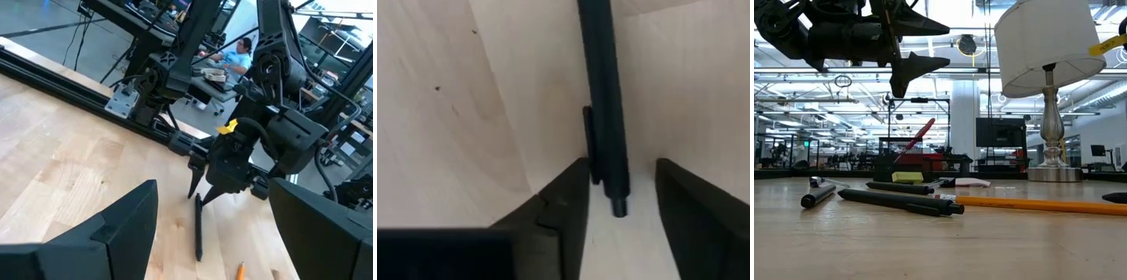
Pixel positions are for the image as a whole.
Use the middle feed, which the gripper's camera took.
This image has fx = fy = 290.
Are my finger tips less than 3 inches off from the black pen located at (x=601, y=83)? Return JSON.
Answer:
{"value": true}
